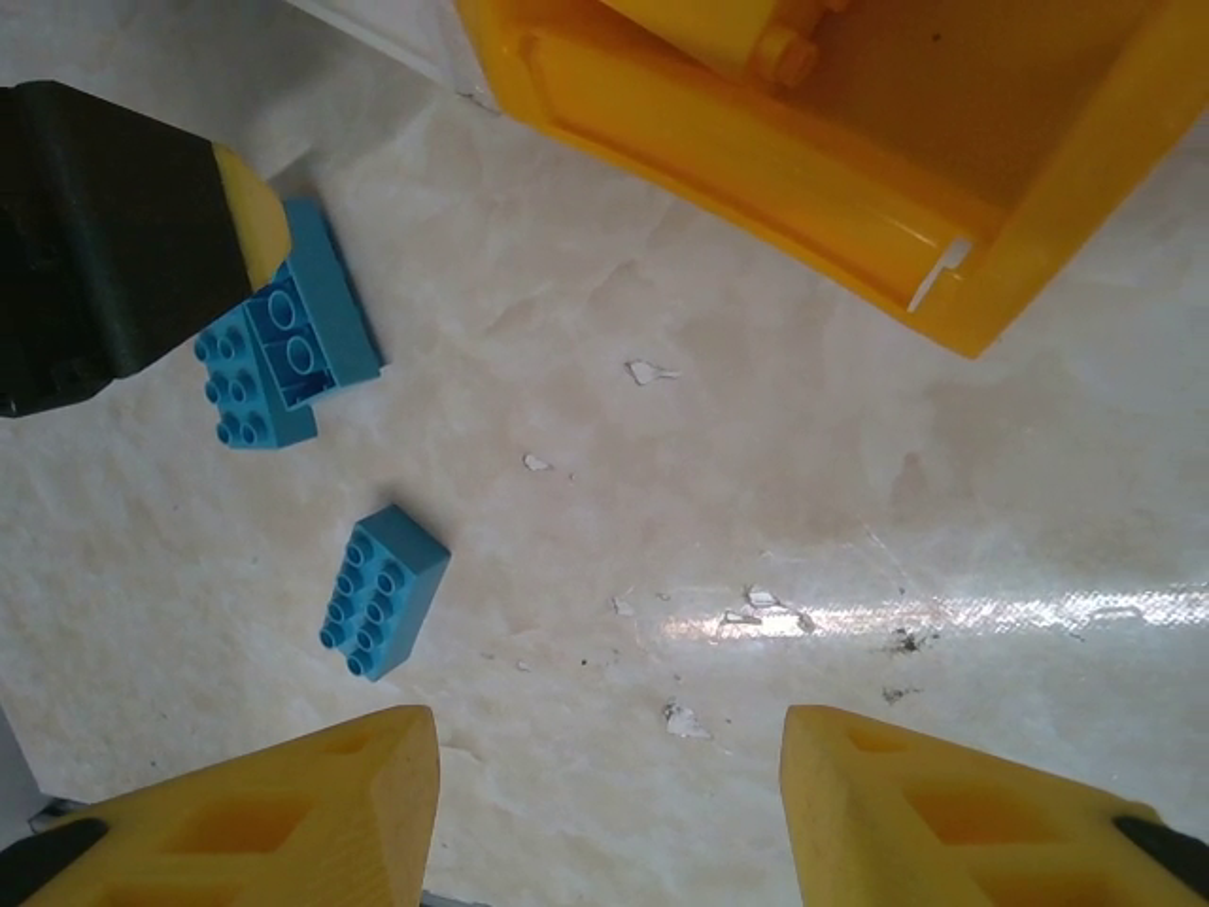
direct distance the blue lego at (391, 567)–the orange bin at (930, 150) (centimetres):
20.7
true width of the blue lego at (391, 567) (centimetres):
3.5
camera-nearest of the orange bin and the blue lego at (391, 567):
orange bin
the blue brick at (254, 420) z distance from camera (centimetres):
27.7
